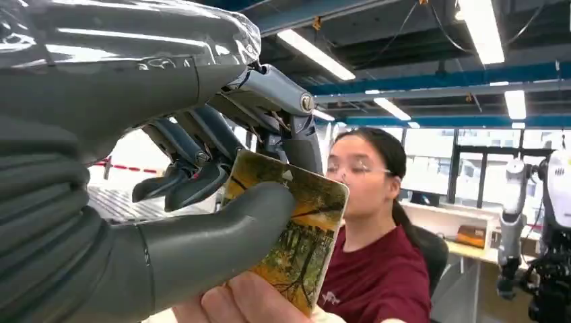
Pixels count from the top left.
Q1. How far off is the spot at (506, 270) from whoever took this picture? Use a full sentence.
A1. In this image, the depth of the spot at (506, 270) is roughly 1.43 meters.

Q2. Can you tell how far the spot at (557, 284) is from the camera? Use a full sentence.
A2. The estimated depth of the spot at (557, 284) from the camera is 1.26 meters.

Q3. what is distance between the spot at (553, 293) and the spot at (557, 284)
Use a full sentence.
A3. The vector from the spot at (553, 293) to the spot at (557, 284) has a length of 0.04 meters.

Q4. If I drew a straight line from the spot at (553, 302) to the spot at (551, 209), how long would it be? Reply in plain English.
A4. Straight-line distance, the spot at (553, 302) to the spot at (551, 209): 0.41 meters.

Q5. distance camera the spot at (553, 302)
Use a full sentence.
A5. From where the picture was taken, the spot at (553, 302) is about 1.27 meters away.

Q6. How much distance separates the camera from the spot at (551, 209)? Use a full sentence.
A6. The distance from the camera to the spot at (551, 209) is 1.26 meters.

